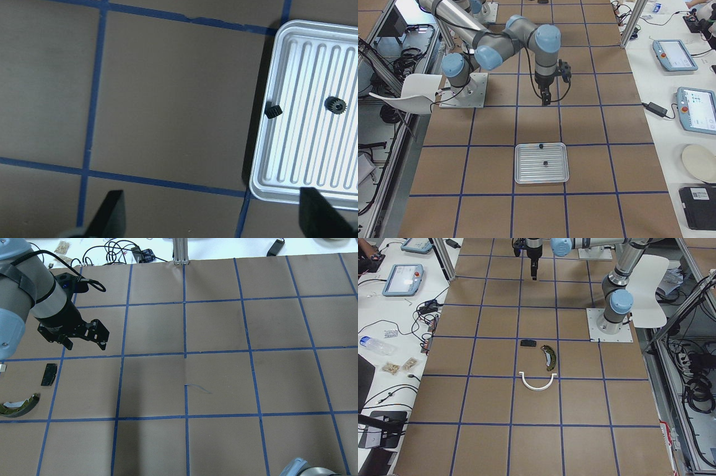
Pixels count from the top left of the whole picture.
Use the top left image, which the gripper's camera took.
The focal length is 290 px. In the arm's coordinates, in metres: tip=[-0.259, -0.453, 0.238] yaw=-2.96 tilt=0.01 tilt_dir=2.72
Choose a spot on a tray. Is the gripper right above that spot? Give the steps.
Tray: at (312, 148)
Spot straight below the gripper: (196, 111)
Error right in the picture ≈ 0.167 m
Error up in the picture ≈ -0.058 m
Picture right, in the arm's axes = (cos(yaw), sin(yaw)) = (cos(-2.96), sin(-2.96)) = (-0.984, -0.181)
Picture up, in the arm's axes = (-sin(yaw), cos(yaw)) = (0.181, -0.984)
Move = error right × picture right + error up × picture up = 0.167 × (-0.984, -0.181) + (-0.058) × (0.181, -0.984) = (-0.175, 0.027) m
Target = tip + move = (-0.259, -0.453) + (-0.175, 0.027) = (-0.434, -0.426) m
Length of the move = √((-0.175)² + 0.027²) = 0.177 m
Lined up (within 0.02 m)? 0.177 ≥ 0.02, so no
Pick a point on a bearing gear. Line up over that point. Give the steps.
Bearing gear: at (337, 105)
Spot straight below the gripper: (196, 111)
Error right in the picture ≈ 0.197 m
Error up in the picture ≈ 0.005 m
Picture right, in the arm's axes = (cos(yaw), sin(yaw)) = (cos(-2.96), sin(-2.96)) = (-0.984, -0.181)
Picture up, in the arm's axes = (-sin(yaw), cos(yaw)) = (0.181, -0.984)
Move = error right × picture right + error up × picture up = 0.197 × (-0.984, -0.181) + 0.005 × (0.181, -0.984) = (-0.193, -0.041) m
Target = tip + move = (-0.259, -0.453) + (-0.193, -0.041) = (-0.452, -0.494) m
Length of the move = √((-0.193)² + (-0.041)²) = 0.197 m
Lined up before moving (within 0.02 m)? 0.197 ≥ 0.02, so no
